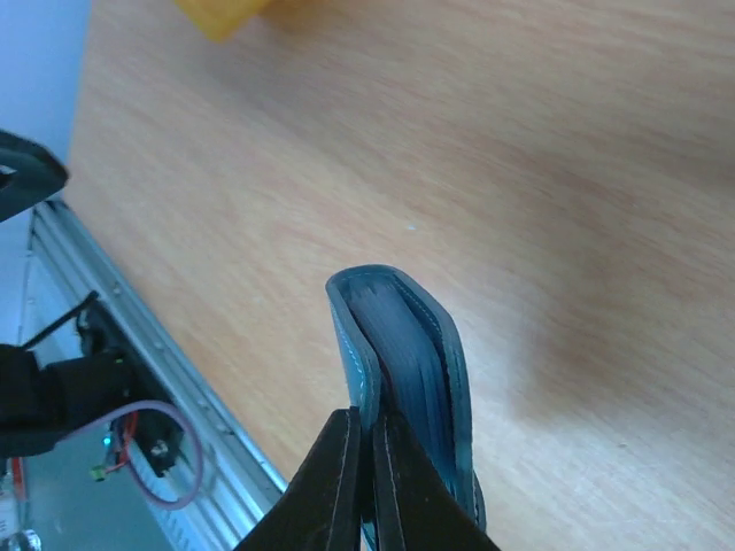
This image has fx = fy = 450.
> depth from camera for point [292, 400]
Roughly 30.1 cm.
> Compute the depth of point [224, 487] in camera coordinates.
It's about 35.5 cm away.
> What distance separates point [164, 335] from the camera?
40.2 cm from the camera.
> Say whether point [535, 320] sits closer to the lens than point [187, 253] does. Answer yes or no.
Yes.
> Which is further into the scene, point [642, 127] or point [414, 204]?
I think point [414, 204].
